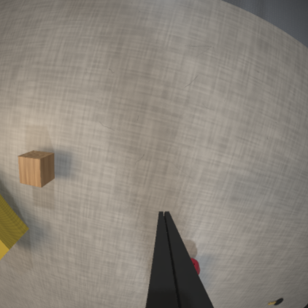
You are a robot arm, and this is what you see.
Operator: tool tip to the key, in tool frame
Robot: right 253 millimetres, then down 263 millimetres, then forward 46 millimetres
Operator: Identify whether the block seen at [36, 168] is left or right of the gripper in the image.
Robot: left
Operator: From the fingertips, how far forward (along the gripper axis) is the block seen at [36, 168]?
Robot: approximately 42 millimetres
